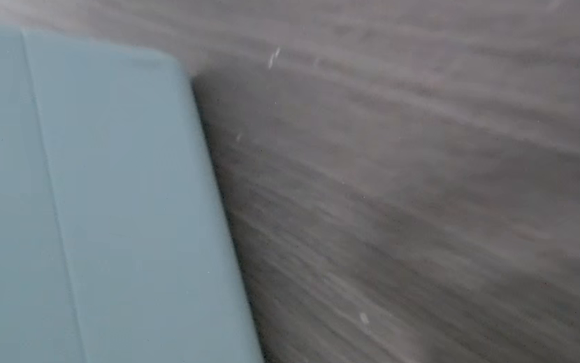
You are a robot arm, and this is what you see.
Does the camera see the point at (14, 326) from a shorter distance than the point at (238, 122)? yes
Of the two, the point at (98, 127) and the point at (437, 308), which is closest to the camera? The point at (437, 308) is nearer.
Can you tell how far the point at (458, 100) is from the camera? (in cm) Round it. It's roughly 10 cm from the lens.
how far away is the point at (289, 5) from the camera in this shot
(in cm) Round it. About 14 cm.
